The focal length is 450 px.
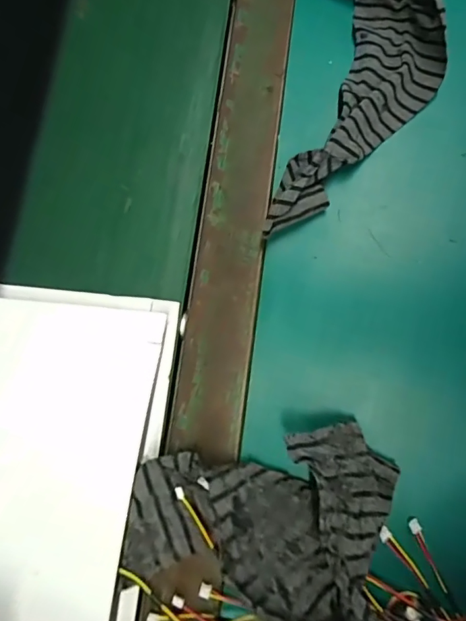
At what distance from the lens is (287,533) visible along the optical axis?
29.6 centimetres

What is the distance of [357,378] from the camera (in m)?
0.59

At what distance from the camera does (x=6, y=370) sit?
34.3 centimetres

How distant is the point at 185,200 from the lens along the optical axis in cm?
36.1

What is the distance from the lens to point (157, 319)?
13.33 inches

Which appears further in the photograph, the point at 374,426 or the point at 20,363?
the point at 374,426

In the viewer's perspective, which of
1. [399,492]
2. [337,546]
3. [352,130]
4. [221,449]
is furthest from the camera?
[399,492]

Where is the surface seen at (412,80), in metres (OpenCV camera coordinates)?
(0.141, -0.182, 0.310)

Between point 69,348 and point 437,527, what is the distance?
0.46m

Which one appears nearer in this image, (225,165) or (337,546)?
(337,546)

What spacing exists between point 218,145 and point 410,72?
162 millimetres

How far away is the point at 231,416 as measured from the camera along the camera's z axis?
1.085ft

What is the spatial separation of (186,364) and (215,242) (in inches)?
3.52

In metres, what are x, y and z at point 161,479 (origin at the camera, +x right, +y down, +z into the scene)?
(-0.043, 0.107, 0.327)

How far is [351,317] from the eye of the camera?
0.57 meters

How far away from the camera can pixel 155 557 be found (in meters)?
0.33

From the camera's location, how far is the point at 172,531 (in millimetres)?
329

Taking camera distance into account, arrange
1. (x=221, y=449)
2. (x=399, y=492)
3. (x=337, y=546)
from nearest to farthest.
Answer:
(x=337, y=546)
(x=221, y=449)
(x=399, y=492)

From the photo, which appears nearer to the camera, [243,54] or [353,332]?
[243,54]

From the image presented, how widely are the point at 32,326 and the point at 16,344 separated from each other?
0.01 metres

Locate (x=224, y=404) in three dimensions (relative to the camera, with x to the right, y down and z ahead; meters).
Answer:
(-0.003, 0.062, 0.331)

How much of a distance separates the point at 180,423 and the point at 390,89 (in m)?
0.29

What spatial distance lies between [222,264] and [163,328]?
0.204 ft
